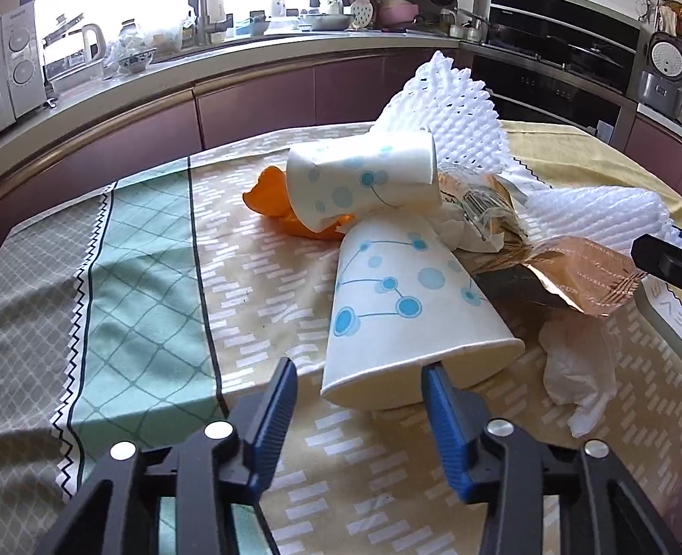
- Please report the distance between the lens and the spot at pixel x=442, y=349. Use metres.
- The spot at pixel x=442, y=349 sits about 0.104 m away.
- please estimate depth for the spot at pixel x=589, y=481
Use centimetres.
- Approximately 4.9 cm.
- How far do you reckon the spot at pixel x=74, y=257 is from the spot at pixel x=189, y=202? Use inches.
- My estimate is 4.1 in.
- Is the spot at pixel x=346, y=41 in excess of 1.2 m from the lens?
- nope
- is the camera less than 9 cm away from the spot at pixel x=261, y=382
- nope
